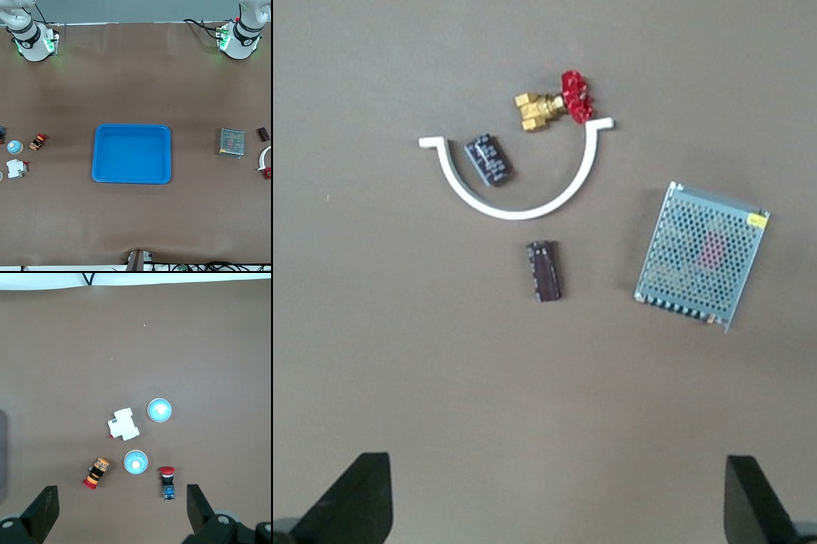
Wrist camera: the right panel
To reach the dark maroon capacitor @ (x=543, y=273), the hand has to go left.
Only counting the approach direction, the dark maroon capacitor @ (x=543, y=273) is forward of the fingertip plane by 436 millimetres.
